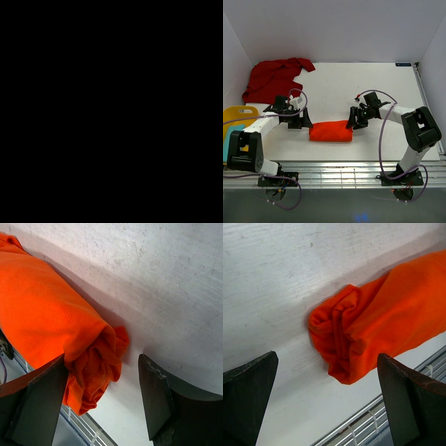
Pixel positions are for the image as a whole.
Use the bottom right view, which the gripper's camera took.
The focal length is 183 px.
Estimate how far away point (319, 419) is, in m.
0.248
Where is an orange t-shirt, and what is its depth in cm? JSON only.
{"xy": [406, 316], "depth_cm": 16.7}
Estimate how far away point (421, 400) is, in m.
0.074
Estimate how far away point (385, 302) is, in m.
0.156
